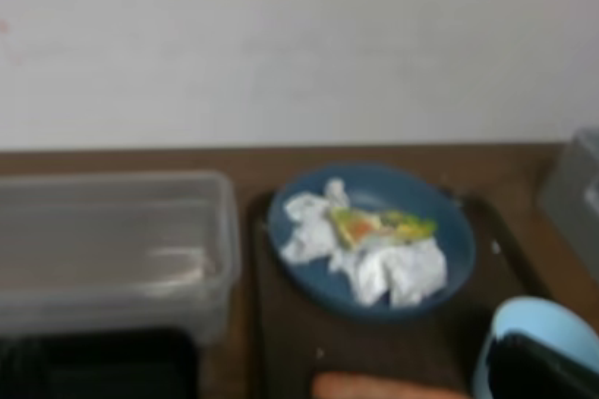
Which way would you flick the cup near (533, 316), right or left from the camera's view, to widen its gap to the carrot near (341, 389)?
Right
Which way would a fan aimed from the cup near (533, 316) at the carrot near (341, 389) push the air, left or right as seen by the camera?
Left
